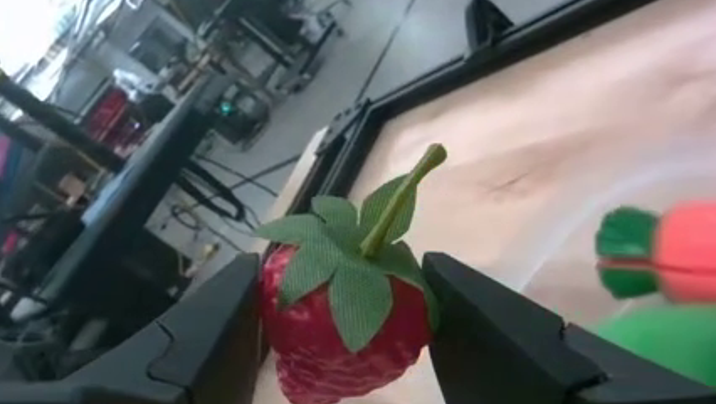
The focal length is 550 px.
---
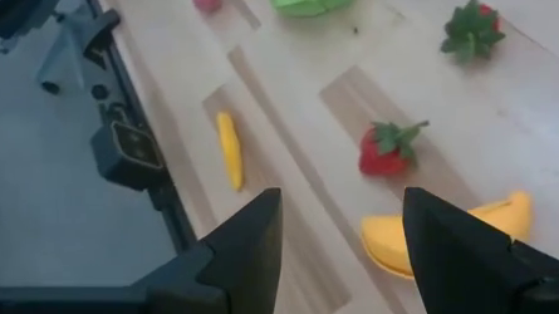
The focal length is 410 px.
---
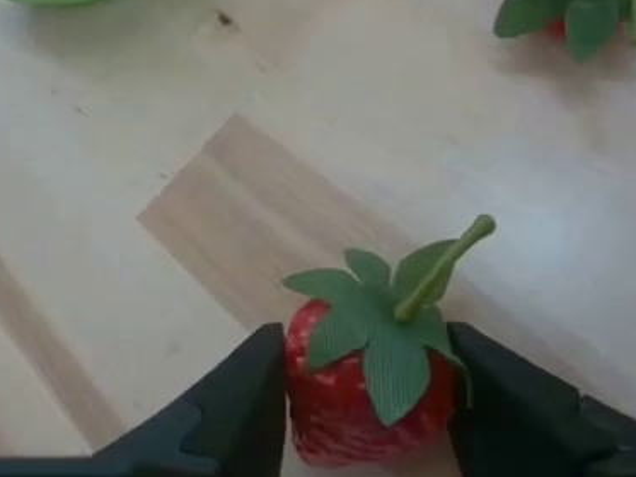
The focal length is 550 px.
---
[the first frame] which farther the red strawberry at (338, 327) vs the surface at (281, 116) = surface at (281, 116)
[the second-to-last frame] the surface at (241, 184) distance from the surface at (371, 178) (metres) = 0.1
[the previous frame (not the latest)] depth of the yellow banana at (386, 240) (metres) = 0.2
